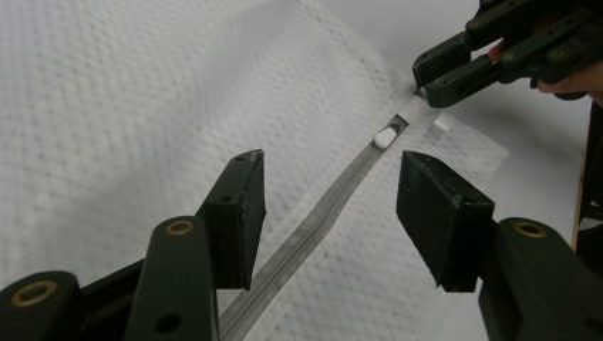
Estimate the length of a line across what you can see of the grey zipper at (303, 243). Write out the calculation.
True size ≈ 1.3 cm
Edge pixels: (291, 234), (311, 250)
Size in pixels = √((311 − 291)² + (250 − 234)²) = 26 px
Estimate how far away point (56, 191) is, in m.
0.130
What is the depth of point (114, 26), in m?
0.172
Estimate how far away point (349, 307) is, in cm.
15.7
